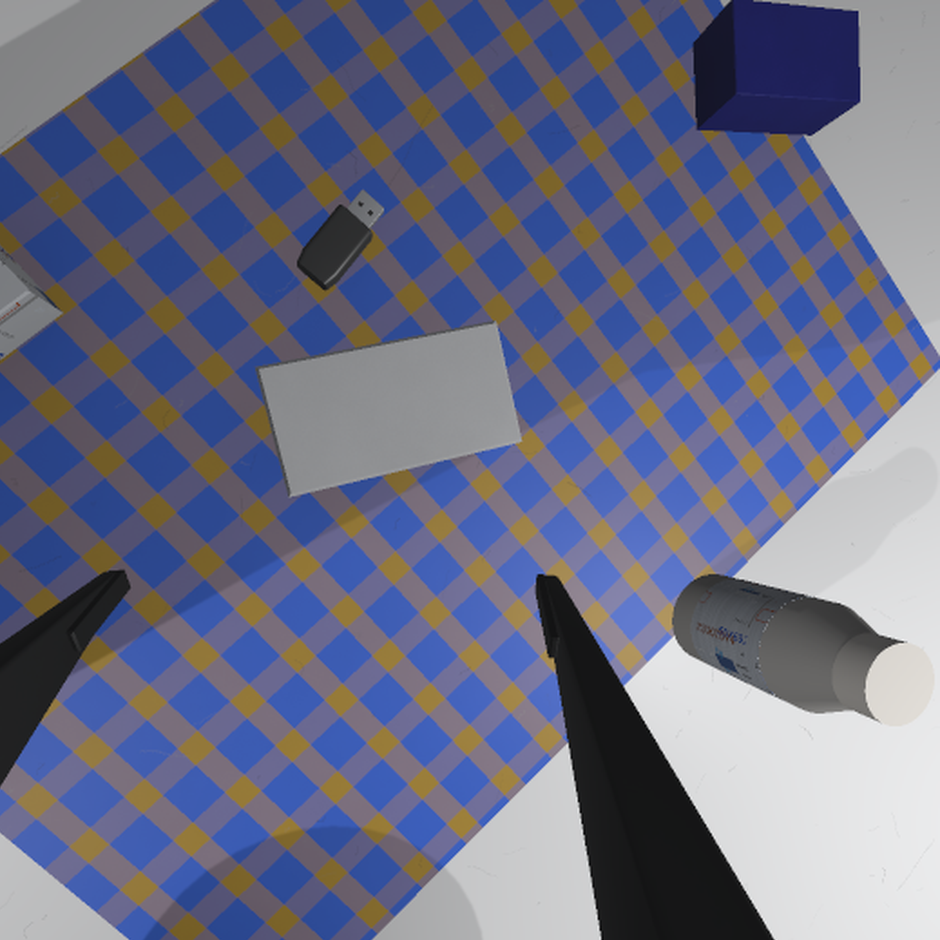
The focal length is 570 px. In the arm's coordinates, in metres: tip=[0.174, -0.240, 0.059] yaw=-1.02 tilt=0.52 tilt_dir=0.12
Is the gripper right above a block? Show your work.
Block: at (388, 406)
Where the gripper would land: (323, 535)
Offset right in the image ≈ 0.022 m
Offset up in the image ≈ 0.051 m
Image right, in the arm's axes = (cos(yaw), sin(yaw)) = (cos(-1.02), sin(-1.02)) = (0.523, -0.852)
Image up, in the arm's axes = (-sin(yaw), cos(yaw)) = (0.852, 0.523)
Move = offset right · image right + offset up · image up = 0.022 · (0.523, -0.852) + 0.051 · (0.852, 0.523) = (0.055, 0.008) m
Target = tip + move = (0.174, -0.240) + (0.055, 0.008) = (0.229, -0.232) m
Distance to move = √(0.055² + 0.008²) = 0.056 m
Lined up (within 0.02 m)? 0.056 ≥ 0.02, so no
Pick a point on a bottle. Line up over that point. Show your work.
Bottle: at (801, 649)
Where the gripper would land: (323, 535)
Offset right in the image ≈ 0.180 m
Offset up in the image ≈ -0.040 m
Image right, in the arm's axes = (cos(yaw), sin(yaw)) = (cos(-1.02), sin(-1.02)) = (0.523, -0.852)
Image up, in the arm's axes = (-sin(yaw), cos(yaw)) = (0.852, 0.523)
Move = offset right · image right + offset up · image up = 0.180 · (0.523, -0.852) + (-0.040) · (0.852, 0.523) = (0.060, -0.174) m
Target = tip + move = (0.174, -0.240) + (0.060, -0.174) = (0.234, -0.414) m
Distance to move = √(0.060² + (-0.174)²) = 0.184 m
Lined up to begin with (within 0.02 m)? 0.184 ≥ 0.02, so no
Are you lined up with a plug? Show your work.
Plug: at (339, 241)
Where the gripper would land: (323, 535)
Offset right in the image ≈ 0.007 m
Offset up in the image ≈ 0.125 m
Image right, in the arm's axes = (cos(yaw), sin(yaw)) = (cos(-1.02), sin(-1.02)) = (0.523, -0.852)
Image up, in the arm's axes = (-sin(yaw), cos(yaw)) = (0.852, 0.523)
Move = offset right · image right + offset up · image up = 0.007 · (0.523, -0.852) + 0.125 · (0.852, 0.523) = (0.110, 0.059) m
Target = tip + move = (0.174, -0.240) + (0.110, 0.059) = (0.284, -0.181) m
Distance to move = √(0.110² + 0.059²) = 0.125 m
Lined up (within 0.02 m)? 0.125 ≥ 0.02, so no
